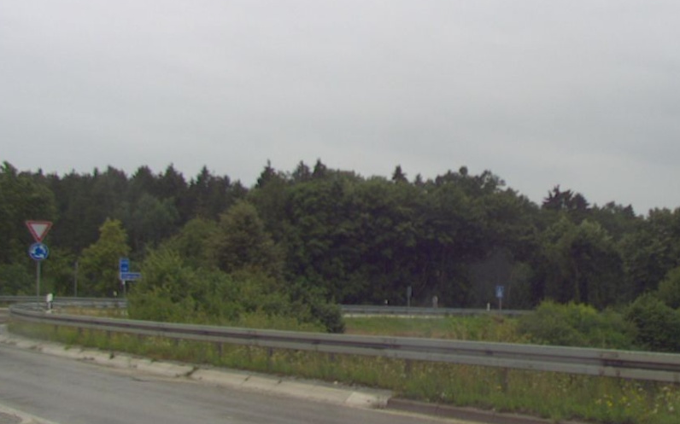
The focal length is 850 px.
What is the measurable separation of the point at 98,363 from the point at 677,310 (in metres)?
58.6

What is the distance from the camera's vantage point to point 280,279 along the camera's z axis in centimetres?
4613

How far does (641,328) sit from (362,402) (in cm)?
5598

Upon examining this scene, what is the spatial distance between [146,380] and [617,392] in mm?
9522

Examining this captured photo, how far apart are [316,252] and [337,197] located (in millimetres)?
6078

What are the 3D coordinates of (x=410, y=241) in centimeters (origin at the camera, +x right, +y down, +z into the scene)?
(665, 274, 7947)

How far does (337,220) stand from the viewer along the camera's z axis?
80.3 meters

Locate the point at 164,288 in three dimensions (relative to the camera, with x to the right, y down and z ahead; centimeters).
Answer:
(-642, 281, 3201)

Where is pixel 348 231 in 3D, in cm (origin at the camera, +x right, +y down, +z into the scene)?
(80, 177, 7794)

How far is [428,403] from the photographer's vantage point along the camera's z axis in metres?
11.3

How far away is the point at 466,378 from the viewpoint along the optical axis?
39.5 ft

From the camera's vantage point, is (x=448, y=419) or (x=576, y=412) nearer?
(x=576, y=412)

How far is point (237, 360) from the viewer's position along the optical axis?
55.2 ft

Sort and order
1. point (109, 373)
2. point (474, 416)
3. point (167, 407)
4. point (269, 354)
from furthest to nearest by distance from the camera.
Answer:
point (109, 373), point (269, 354), point (167, 407), point (474, 416)

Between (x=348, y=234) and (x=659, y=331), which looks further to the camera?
(x=348, y=234)

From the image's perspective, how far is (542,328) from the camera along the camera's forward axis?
5862 cm

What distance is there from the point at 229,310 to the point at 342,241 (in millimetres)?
47000

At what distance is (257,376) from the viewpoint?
1565 cm

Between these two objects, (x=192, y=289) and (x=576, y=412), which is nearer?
(x=576, y=412)

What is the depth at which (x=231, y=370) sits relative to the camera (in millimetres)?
16602

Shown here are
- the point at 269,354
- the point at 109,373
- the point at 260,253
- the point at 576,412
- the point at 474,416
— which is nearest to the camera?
the point at 576,412

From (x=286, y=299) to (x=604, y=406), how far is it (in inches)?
1143

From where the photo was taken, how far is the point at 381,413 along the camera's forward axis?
38.0ft
